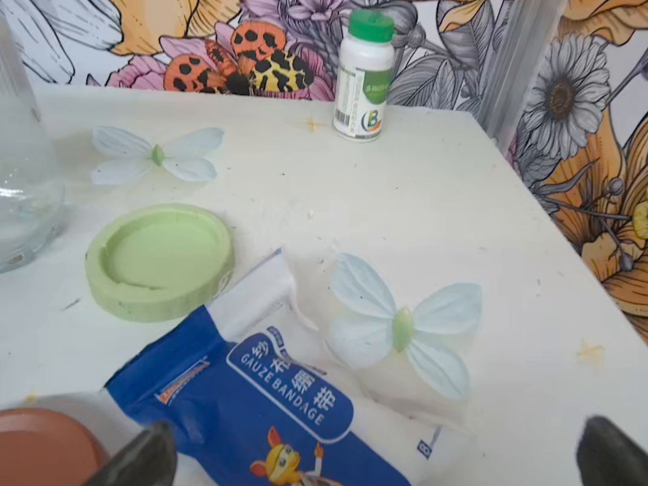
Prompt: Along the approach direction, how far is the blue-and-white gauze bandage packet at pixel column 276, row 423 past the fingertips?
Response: around 1.9 inches

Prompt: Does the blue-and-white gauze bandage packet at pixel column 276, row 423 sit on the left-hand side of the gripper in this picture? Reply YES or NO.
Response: YES

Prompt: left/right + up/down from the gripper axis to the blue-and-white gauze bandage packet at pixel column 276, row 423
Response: left by 1.6 inches, down by 2.4 inches

